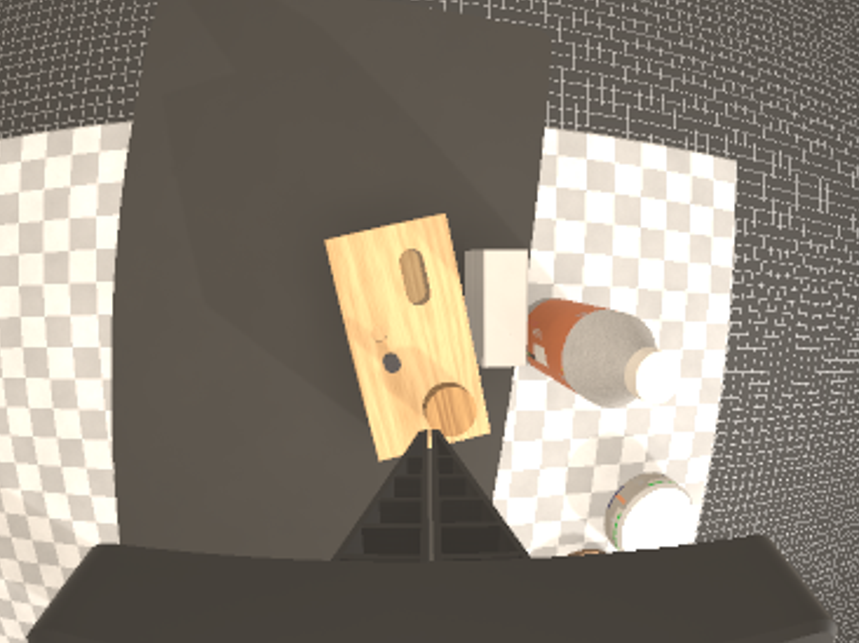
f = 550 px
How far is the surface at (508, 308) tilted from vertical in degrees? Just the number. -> 90
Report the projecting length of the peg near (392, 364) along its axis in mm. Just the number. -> 14
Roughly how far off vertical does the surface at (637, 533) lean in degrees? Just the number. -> 90
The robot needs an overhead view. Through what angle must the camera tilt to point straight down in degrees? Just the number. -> 11
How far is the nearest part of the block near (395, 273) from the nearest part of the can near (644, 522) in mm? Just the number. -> 168
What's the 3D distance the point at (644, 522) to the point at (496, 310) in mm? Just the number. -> 250
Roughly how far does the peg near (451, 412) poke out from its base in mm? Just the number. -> 15
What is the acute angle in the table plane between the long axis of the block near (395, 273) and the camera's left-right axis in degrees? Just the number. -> 78
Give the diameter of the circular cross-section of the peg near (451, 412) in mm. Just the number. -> 34
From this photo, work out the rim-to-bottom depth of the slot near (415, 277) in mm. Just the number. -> 25
